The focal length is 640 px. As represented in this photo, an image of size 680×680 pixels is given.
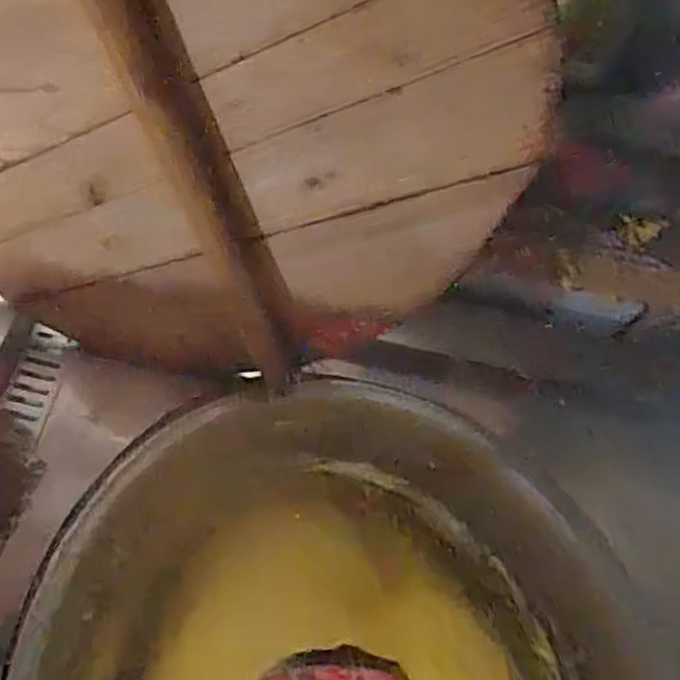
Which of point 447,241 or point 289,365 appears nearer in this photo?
point 447,241

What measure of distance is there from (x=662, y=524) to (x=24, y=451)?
680 mm

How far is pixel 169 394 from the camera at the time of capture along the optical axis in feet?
2.259

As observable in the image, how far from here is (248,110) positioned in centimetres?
47.6

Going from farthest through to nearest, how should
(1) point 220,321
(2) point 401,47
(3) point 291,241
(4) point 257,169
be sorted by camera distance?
(1) point 220,321, (3) point 291,241, (4) point 257,169, (2) point 401,47

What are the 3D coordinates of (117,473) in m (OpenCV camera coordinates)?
(-0.204, 0.117, 0.600)

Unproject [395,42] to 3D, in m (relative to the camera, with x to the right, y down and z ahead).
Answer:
(0.042, -0.214, 0.441)

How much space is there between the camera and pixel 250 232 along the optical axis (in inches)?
22.07

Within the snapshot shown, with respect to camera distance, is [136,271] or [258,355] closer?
[136,271]

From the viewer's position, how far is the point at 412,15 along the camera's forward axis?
1.402 ft

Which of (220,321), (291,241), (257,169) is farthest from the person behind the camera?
(220,321)

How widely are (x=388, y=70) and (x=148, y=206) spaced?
0.239 m

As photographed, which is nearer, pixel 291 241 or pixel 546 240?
pixel 291 241

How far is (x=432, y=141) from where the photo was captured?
49.7 cm

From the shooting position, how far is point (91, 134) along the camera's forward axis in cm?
48.7

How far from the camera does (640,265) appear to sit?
0.683 m

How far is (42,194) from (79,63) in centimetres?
14.9

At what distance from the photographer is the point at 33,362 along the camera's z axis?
0.665 metres

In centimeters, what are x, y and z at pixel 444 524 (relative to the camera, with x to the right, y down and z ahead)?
(10.2, 18.3, 78.3)

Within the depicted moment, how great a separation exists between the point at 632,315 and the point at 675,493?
0.204 meters

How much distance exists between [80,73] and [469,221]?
338mm

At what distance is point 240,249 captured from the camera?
57.4 centimetres

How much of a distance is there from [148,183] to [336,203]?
0.164 metres
